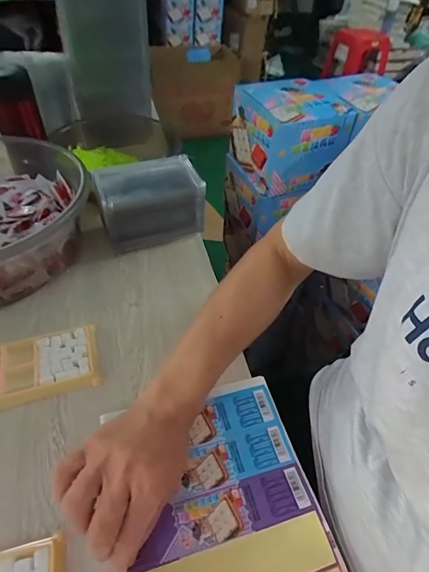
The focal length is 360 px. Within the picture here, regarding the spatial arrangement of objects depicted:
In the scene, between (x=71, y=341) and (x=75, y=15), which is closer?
(x=71, y=341)

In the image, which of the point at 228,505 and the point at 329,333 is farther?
the point at 329,333

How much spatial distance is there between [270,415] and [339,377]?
92 mm

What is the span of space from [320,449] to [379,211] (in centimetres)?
23.1

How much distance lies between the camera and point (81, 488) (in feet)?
0.84

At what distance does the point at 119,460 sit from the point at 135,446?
15 millimetres

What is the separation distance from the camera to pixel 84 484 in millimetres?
258

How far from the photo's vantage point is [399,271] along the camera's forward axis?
0.24m

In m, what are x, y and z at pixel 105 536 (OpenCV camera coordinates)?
(-0.074, 0.170, 0.248)

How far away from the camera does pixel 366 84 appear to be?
67.2 centimetres

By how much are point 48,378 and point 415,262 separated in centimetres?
35.7

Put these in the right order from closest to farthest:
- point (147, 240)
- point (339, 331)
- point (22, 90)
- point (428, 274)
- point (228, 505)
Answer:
point (428, 274), point (228, 505), point (147, 240), point (22, 90), point (339, 331)

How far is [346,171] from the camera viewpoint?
291 millimetres

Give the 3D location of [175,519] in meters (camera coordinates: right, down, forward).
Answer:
(-0.033, 0.197, 0.307)

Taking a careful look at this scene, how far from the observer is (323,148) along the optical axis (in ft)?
2.06

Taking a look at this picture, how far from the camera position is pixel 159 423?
308mm

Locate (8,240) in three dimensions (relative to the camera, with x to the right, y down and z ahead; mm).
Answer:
(-278, -61, 491)

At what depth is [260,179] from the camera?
659 millimetres

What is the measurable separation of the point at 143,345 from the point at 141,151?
22.66 inches

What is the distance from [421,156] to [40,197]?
0.49 meters

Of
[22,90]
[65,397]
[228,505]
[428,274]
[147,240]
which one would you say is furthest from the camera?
[22,90]

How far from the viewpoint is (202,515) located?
0.31 m

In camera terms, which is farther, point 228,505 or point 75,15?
point 75,15
